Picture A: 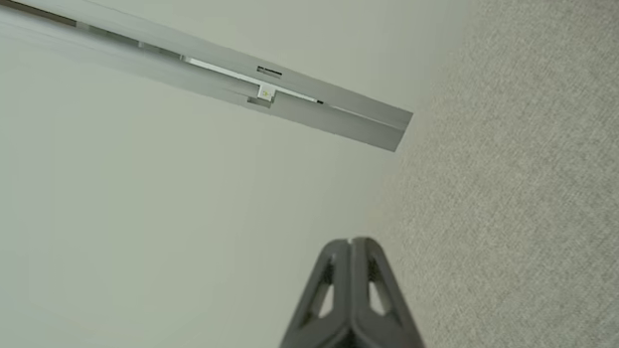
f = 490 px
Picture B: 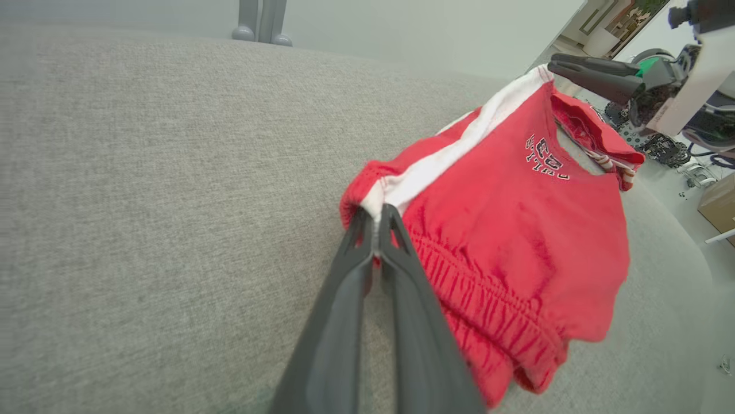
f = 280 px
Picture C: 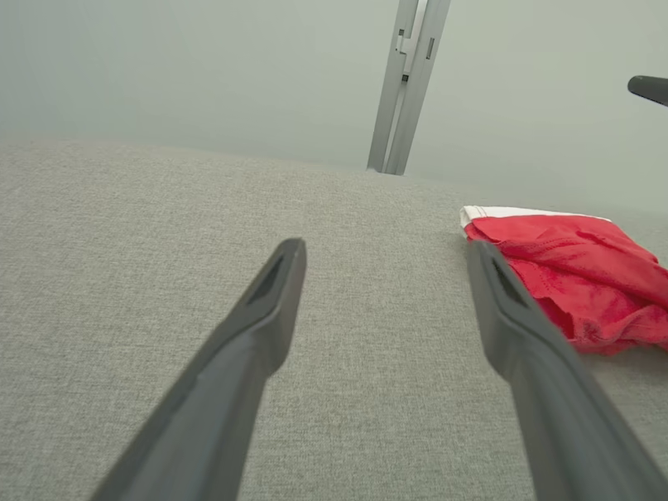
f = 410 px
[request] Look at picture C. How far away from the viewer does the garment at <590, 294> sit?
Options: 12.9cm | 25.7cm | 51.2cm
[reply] 25.7cm
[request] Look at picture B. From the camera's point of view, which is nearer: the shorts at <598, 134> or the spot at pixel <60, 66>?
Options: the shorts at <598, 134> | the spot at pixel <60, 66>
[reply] the spot at pixel <60, 66>
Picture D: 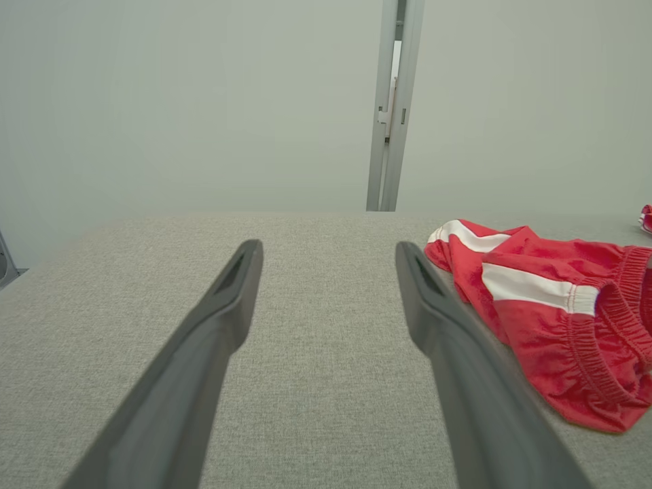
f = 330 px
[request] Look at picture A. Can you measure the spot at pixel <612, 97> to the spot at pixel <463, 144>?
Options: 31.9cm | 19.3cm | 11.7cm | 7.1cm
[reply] 11.7cm
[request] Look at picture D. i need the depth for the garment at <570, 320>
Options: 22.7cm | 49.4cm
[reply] 22.7cm
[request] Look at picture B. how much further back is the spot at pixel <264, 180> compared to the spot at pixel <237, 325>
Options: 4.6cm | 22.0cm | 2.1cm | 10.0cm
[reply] 4.6cm
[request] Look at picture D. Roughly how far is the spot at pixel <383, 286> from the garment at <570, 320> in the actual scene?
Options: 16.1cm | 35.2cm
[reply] 16.1cm
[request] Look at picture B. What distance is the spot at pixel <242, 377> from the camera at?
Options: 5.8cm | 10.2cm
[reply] 10.2cm
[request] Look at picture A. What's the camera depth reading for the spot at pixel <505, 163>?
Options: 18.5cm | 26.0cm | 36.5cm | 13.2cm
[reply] 26.0cm
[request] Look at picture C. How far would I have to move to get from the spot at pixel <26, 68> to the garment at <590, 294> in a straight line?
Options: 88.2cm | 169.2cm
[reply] 88.2cm
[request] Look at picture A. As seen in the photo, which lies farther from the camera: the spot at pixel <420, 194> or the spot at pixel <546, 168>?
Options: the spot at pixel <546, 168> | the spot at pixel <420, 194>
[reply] the spot at pixel <420, 194>
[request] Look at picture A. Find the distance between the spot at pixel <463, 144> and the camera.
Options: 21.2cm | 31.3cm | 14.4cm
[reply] 31.3cm
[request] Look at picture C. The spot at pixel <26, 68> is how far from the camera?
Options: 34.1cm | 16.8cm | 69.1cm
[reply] 69.1cm
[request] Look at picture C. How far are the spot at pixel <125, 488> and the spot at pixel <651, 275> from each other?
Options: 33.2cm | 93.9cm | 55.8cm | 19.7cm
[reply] 33.2cm
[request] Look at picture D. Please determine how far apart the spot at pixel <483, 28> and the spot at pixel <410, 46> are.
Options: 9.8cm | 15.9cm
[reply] 15.9cm
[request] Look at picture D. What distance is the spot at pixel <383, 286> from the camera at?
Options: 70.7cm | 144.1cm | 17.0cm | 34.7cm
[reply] 34.7cm
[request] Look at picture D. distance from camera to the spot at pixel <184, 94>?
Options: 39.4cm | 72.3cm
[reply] 72.3cm
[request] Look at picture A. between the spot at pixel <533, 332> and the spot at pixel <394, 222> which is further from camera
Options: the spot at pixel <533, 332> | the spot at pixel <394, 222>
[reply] the spot at pixel <394, 222>
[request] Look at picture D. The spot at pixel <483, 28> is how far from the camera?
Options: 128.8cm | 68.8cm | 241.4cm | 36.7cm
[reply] 68.8cm
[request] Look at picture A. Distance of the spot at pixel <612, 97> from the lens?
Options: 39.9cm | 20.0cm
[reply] 20.0cm
